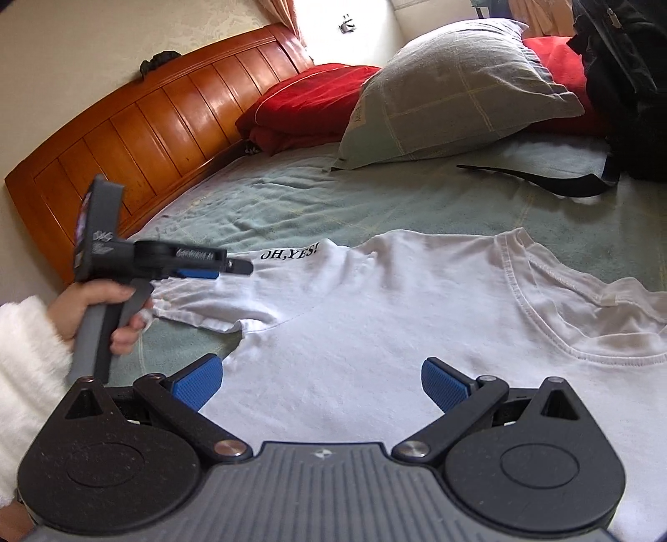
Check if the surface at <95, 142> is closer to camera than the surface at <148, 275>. no
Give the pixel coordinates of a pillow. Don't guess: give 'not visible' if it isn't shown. <459, 92>
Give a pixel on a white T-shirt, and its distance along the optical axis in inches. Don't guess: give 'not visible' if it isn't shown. <375, 334>, 8.8 inches
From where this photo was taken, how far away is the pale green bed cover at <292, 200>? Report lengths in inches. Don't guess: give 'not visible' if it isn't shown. 20.7 inches
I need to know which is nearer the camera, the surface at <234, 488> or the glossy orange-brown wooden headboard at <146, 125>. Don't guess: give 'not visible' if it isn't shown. the surface at <234, 488>
